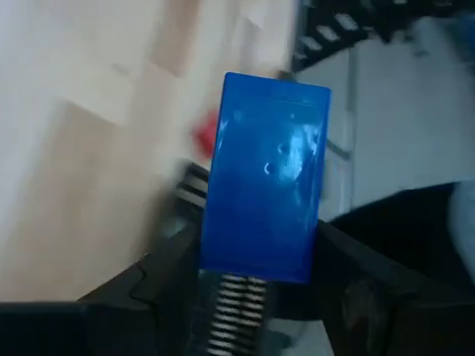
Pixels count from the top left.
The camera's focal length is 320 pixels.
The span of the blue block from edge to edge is 3.5 centimetres.
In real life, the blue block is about 6.4 centimetres long.
